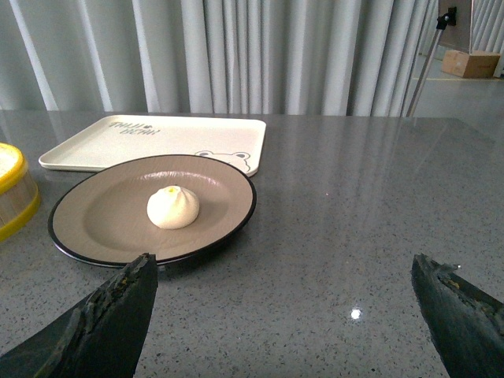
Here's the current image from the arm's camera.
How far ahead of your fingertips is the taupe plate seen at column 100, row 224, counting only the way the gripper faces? The along-axis distance from the fingertips to the taupe plate seen at column 100, row 224 works out to 20.6 centimetres.
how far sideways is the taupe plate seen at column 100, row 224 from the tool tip Relative to the jaws, the side-to-side position of the taupe plate seen at column 100, row 224 is 17.7 centimetres left.
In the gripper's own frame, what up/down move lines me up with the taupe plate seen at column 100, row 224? In the gripper's frame, the vertical correction needed to align with the taupe plate seen at column 100, row 224 is 13.4 centimetres down.
